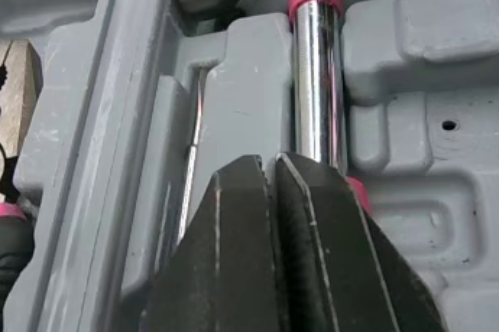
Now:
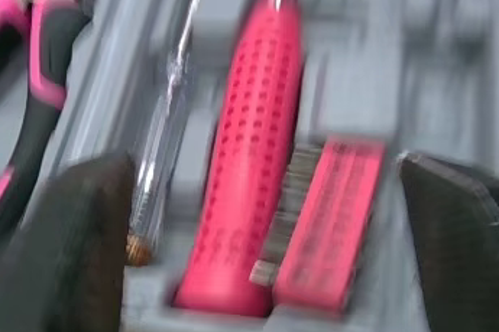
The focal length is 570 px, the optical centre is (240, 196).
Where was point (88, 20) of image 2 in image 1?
[29, 250]
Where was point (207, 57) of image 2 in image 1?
hidden
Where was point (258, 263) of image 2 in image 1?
out of view
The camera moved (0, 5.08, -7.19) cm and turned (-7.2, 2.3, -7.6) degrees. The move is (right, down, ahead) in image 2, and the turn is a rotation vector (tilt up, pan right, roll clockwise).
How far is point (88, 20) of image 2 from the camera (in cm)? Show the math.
In image 1: (29, 250)
Lens distortion: small
Without the rotation = (29, 250) rotated by (7.2, -2.3, 7.6) degrees = (2, 148)
Shift in y = 148 - 20 = 128 px
Pixels from centre = 148 - 196 = -48 px
Depth = (focal length · move down - pixels from centre · move ahead) / shift = (570 · 5.08 - (-48) · (-7.19)) / 128 = (2895.6 - 345.12) / 128 = 2550.48 / 128 = 19.9 cm
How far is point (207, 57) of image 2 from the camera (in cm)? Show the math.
In image 1: hidden, so can't triangulate
Depth by eye ≈ 18.7 cm
